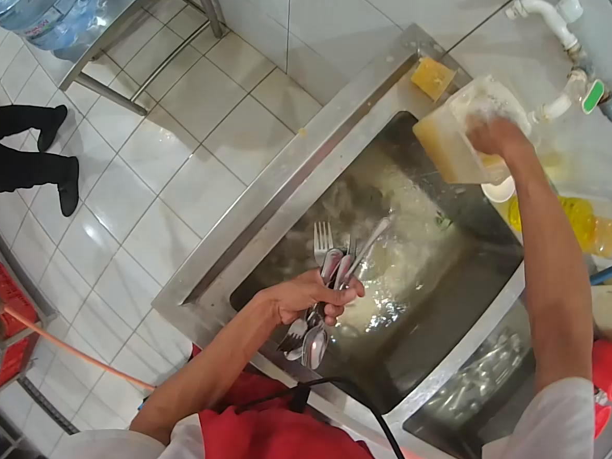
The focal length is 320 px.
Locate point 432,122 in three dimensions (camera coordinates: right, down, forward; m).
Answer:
(0.190, -0.161, 0.433)

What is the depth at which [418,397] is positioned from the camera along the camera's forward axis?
1.850 ft

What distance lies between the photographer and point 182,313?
496 mm

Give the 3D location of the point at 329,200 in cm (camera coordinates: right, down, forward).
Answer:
(5.7, -7.0, 75.5)

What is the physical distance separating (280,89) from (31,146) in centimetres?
128.1

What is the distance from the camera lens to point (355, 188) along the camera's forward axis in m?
0.737

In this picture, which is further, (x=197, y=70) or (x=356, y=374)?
(x=197, y=70)

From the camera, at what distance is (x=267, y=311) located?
0.426 meters

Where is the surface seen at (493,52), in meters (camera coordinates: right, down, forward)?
(0.310, -0.292, 0.401)

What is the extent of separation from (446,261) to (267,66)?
108.0cm

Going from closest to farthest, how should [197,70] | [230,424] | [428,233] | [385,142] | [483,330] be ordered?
[230,424] → [483,330] → [385,142] → [428,233] → [197,70]

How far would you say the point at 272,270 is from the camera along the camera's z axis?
73.3 centimetres

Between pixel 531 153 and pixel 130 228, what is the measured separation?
1.423m

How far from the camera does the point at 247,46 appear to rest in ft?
4.009

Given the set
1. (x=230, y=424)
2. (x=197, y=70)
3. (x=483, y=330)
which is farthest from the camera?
(x=197, y=70)

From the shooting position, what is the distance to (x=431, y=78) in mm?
455

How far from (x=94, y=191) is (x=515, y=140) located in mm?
1534

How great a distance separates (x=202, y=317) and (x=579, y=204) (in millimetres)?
639

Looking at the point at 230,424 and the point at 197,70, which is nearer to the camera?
the point at 230,424

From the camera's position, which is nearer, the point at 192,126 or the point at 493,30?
the point at 493,30

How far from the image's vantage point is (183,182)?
4.173 ft

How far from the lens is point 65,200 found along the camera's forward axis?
1.199 meters

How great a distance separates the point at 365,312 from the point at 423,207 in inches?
11.47
